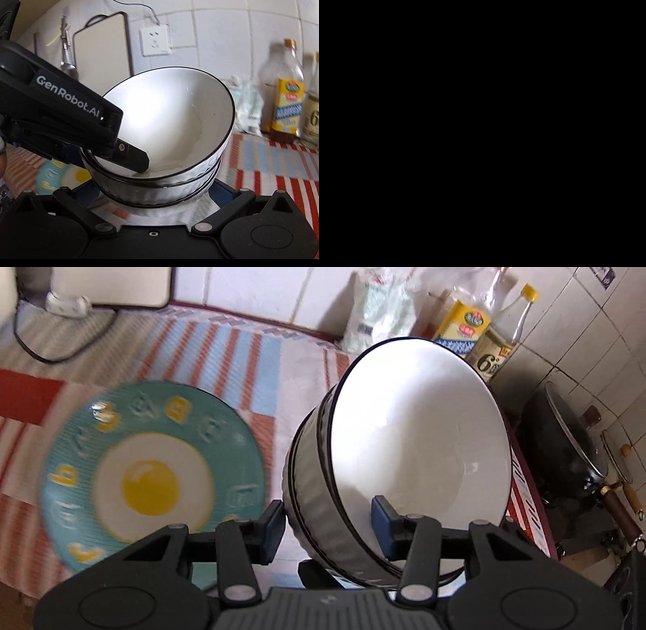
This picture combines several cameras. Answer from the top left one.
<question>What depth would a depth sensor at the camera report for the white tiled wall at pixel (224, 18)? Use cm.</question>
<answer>34.5</answer>
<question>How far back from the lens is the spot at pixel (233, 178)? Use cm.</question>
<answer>26.7</answer>
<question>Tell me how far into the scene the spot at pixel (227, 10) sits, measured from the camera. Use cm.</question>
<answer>32.9</answer>
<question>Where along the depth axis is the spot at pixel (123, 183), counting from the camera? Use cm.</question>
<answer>8.1</answer>
